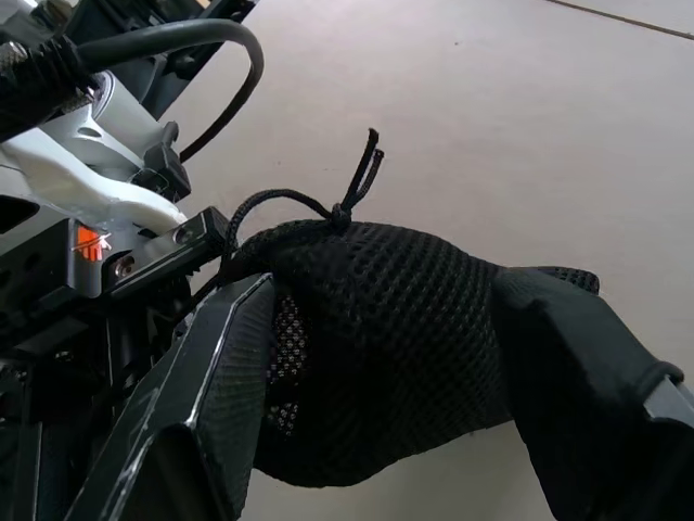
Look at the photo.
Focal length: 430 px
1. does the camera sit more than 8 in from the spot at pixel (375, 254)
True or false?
False
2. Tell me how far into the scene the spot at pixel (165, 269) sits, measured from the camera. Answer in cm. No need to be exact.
12 cm
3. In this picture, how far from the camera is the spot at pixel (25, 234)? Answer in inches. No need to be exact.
5 in
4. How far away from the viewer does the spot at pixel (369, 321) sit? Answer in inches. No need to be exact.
4 in
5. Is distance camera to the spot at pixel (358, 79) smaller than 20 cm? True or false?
False
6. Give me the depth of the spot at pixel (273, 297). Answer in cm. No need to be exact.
10 cm
